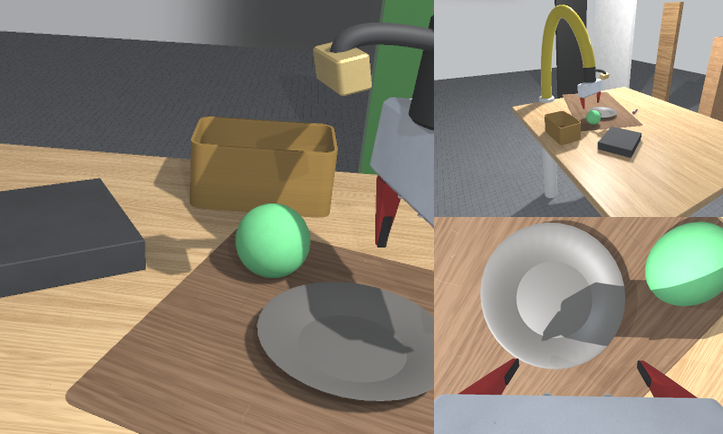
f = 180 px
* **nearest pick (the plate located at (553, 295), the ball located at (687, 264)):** the ball
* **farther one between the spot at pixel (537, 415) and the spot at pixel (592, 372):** the spot at pixel (592, 372)
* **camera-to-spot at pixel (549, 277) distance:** 18.6 cm
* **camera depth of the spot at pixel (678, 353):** 20.6 cm
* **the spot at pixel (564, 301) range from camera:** 19.2 cm
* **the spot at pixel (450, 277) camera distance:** 19.3 cm
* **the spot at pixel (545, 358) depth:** 19.7 cm
